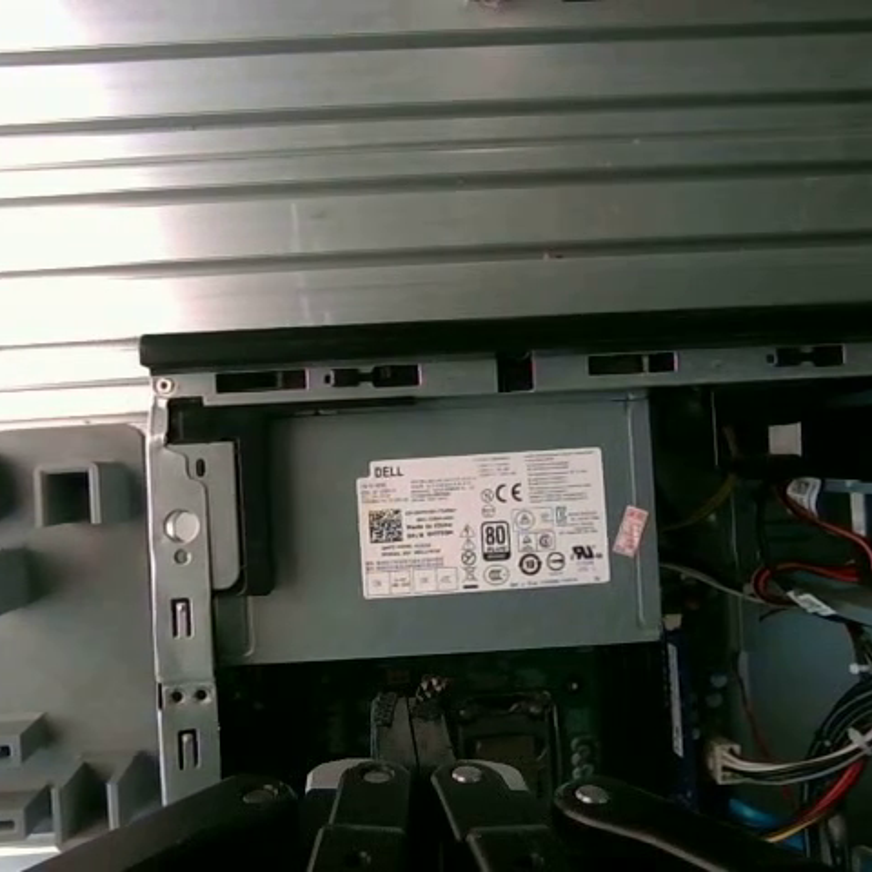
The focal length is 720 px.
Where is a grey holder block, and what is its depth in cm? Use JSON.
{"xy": [80, 491], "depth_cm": 36.0}
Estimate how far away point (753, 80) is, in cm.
39.0
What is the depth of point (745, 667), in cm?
37.1
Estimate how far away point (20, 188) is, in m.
0.38
